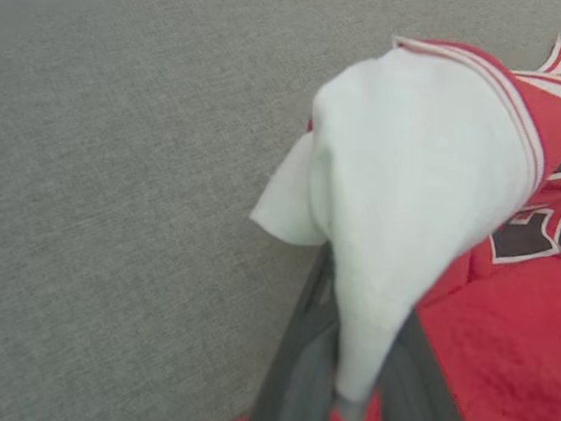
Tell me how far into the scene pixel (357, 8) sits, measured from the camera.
Approximately 26.6 cm

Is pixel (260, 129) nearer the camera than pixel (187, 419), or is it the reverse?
Pixel (187, 419)

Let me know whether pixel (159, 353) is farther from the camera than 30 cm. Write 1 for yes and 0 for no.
0

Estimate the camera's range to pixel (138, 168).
Approximately 18.5 cm

